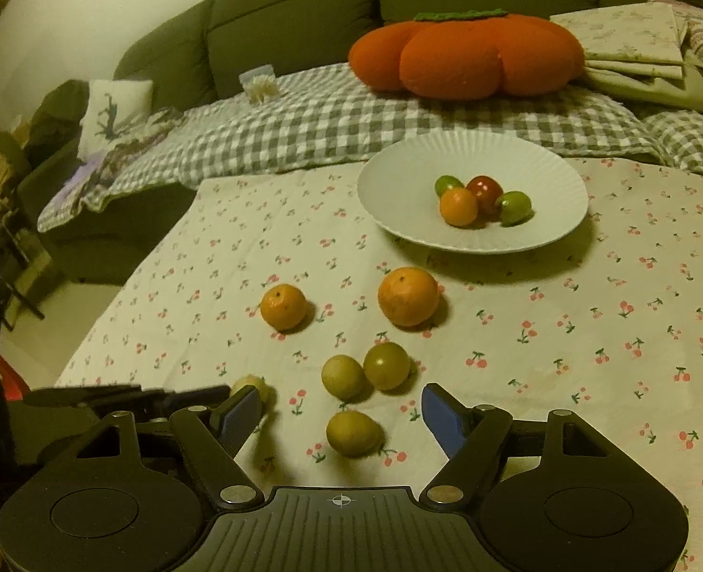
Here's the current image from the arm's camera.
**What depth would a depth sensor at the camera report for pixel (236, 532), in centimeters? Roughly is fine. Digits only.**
4

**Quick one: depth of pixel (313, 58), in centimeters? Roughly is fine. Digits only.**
82

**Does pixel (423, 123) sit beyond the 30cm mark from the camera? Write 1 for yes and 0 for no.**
1

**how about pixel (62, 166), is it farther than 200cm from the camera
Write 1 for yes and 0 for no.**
0

